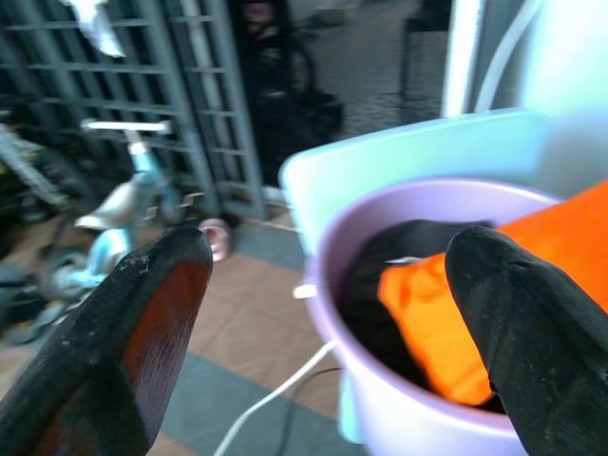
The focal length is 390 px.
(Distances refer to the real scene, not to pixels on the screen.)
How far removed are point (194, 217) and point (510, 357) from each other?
56.07 inches

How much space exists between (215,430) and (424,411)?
0.75 meters

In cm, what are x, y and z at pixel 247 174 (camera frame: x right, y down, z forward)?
(-20.0, -18.0, 128.4)

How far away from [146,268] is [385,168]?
470 millimetres

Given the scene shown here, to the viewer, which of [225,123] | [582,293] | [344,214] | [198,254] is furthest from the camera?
[225,123]

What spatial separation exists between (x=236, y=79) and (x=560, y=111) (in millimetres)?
822

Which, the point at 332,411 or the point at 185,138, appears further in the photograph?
the point at 185,138

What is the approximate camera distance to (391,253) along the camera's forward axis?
18.89 inches

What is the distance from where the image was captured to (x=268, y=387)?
0.94m

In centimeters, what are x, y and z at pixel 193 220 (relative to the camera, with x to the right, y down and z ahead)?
(-41.5, -2.7, 139.5)

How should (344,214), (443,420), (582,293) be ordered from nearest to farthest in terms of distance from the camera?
(582,293) → (443,420) → (344,214)

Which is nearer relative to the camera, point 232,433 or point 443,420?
point 443,420

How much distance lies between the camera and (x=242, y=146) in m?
1.22

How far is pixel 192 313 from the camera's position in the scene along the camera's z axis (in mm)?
89

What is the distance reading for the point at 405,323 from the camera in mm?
335

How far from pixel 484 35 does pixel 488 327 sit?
0.88 metres

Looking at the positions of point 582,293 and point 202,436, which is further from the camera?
point 202,436

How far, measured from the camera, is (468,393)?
284 millimetres

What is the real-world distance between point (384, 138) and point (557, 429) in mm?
462

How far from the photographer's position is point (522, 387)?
0.237 ft

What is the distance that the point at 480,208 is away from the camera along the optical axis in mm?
502

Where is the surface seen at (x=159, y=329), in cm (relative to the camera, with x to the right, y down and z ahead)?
(-2.7, 1.8, 6.9)

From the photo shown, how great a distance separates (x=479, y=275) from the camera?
0.09 meters
